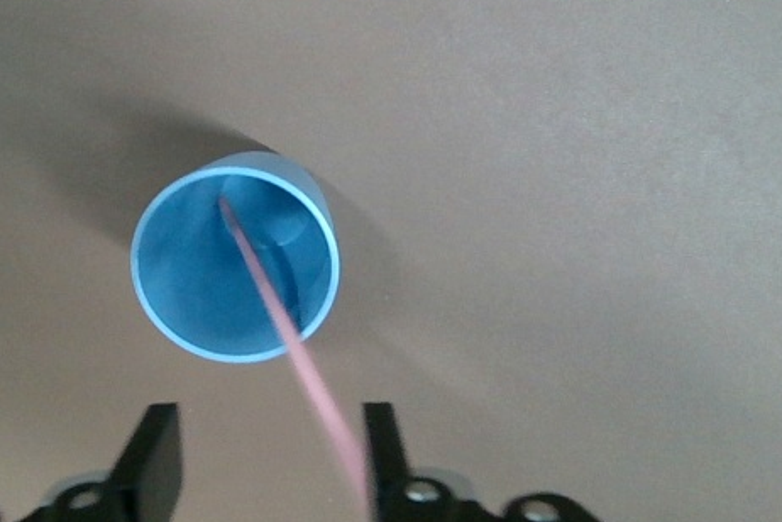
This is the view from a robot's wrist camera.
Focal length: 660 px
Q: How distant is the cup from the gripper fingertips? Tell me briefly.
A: Around 13.6 centimeters, I'd say.
